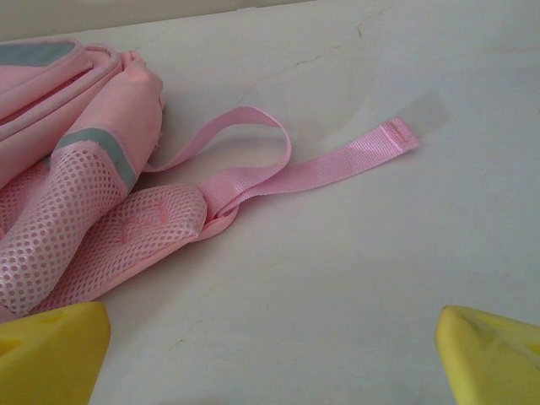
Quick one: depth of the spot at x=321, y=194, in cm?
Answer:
Around 19.5 centimeters.
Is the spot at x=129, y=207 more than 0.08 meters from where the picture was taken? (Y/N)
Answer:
Y.
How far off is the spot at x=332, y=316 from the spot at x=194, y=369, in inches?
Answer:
Around 2.6 inches.
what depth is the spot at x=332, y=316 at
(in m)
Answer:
Around 0.151 meters.
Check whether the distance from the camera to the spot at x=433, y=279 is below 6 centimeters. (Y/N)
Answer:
N.
